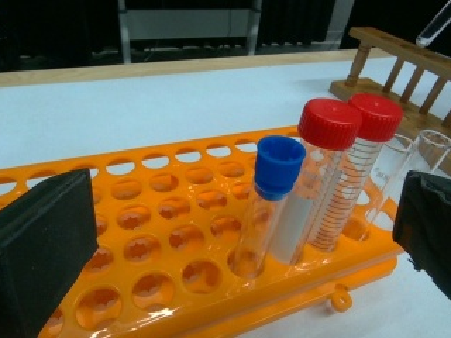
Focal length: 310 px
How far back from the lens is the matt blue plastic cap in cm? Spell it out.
ten centimetres
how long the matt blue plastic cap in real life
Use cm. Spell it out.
two centimetres
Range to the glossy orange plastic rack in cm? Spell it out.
fourteen centimetres
